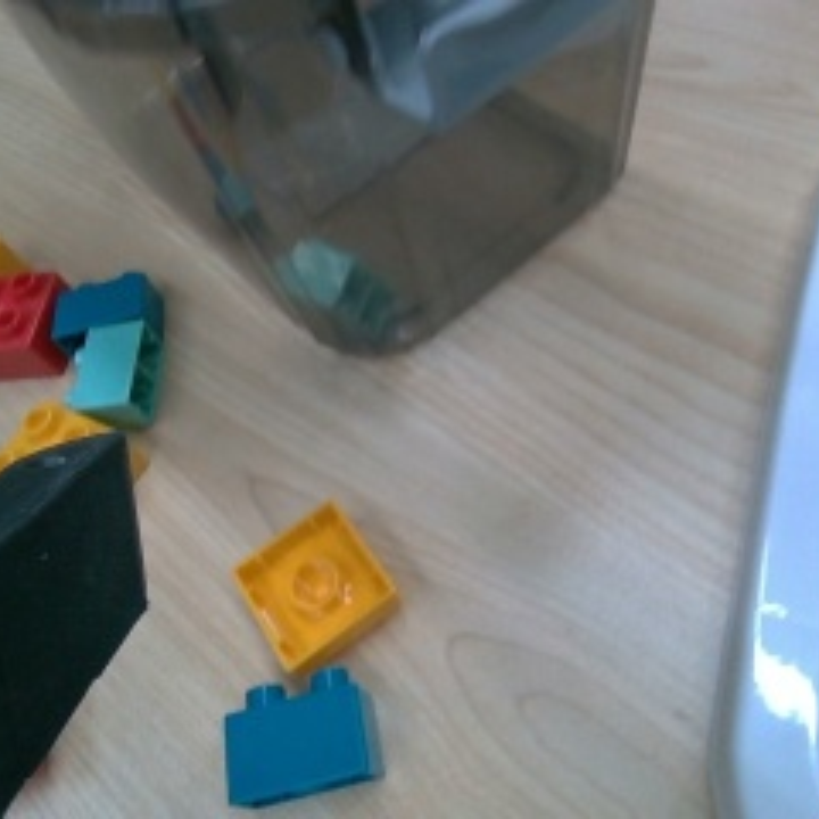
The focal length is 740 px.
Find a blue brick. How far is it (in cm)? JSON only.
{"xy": [302, 742], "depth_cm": 16.2}
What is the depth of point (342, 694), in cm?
16.7
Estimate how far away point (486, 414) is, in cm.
21.4
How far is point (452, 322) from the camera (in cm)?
23.3
